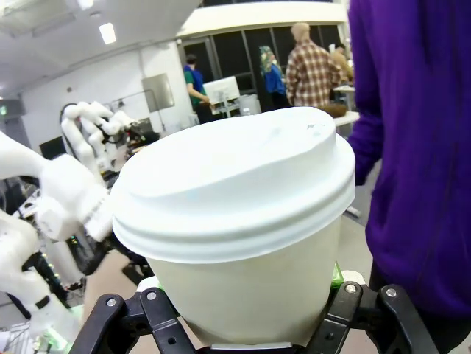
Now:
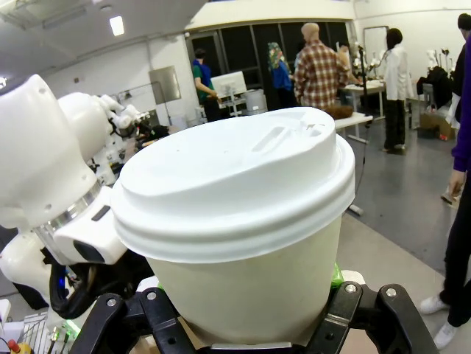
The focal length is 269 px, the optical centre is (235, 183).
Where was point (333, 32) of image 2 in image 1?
[326, 35]
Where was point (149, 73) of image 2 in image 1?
[142, 81]
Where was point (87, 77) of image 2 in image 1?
[79, 87]
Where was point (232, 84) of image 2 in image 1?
[225, 89]
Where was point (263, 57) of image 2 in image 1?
[255, 62]
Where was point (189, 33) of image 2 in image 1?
[181, 40]
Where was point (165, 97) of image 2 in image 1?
[159, 105]
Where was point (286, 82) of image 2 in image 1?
[279, 86]
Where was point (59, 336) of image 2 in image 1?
[41, 346]
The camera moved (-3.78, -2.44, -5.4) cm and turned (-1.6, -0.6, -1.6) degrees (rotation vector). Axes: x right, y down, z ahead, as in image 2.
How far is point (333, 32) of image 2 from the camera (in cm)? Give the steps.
Match in image 1: (326, 35)
Lens distortion: too large to triangulate
Estimated depth ~ 599.8 cm
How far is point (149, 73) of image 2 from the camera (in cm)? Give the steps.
Match in image 1: (142, 81)
Lens distortion: too large to triangulate
Estimated depth ~ 543.9 cm
